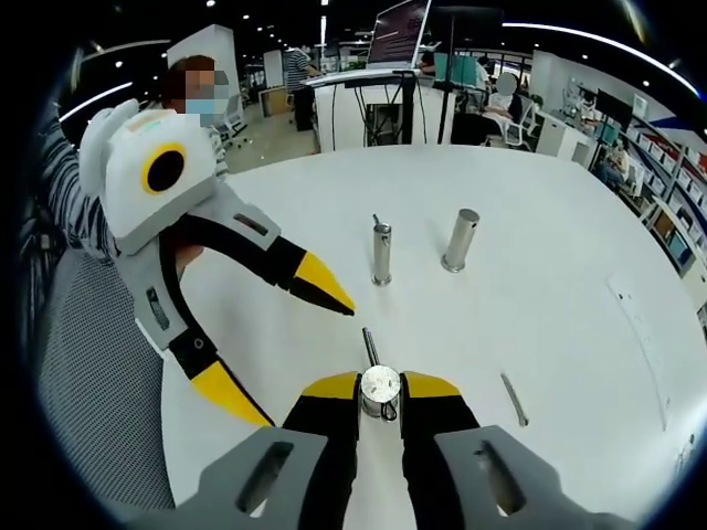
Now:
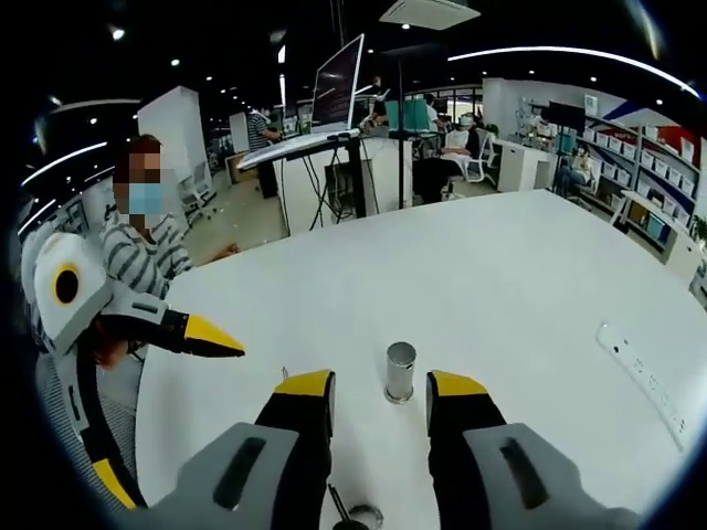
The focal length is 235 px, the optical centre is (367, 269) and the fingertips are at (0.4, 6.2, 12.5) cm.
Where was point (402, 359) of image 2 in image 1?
[470, 217]
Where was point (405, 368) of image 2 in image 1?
[471, 226]
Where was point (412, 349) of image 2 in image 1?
[477, 214]
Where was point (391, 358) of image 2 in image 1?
[462, 215]
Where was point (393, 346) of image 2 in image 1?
[462, 210]
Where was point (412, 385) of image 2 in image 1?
[464, 260]
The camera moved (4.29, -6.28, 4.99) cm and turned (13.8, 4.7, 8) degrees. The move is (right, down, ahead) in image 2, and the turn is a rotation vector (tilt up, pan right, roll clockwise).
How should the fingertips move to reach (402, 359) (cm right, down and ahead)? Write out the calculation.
Match in image 1: (470, 217)
Lens distortion: too large to triangulate
Depth by eye: about 14.2 cm
Right of the camera: about 2.3 cm
Down from the camera: about 5.8 cm
From the fingertips = (right, down, depth) - fingertips = (2.3, 5.8, 14.2) - (0.4, 6.2, 12.5) = (1.9, -0.4, 1.7) cm
Between the fingers? no
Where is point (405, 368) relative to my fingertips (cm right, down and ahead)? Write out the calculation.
Match in image 1: (471, 226)
Lens distortion: too large to triangulate
Depth by eye: about 14.1 cm
Right of the camera: about 2.5 cm
Down from the camera: about 6.4 cm
From the fingertips = (right, down, depth) - fingertips = (2.5, 6.4, 14.1) - (0.4, 6.2, 12.5) = (2.1, 0.2, 1.6) cm
Between the fingers? no
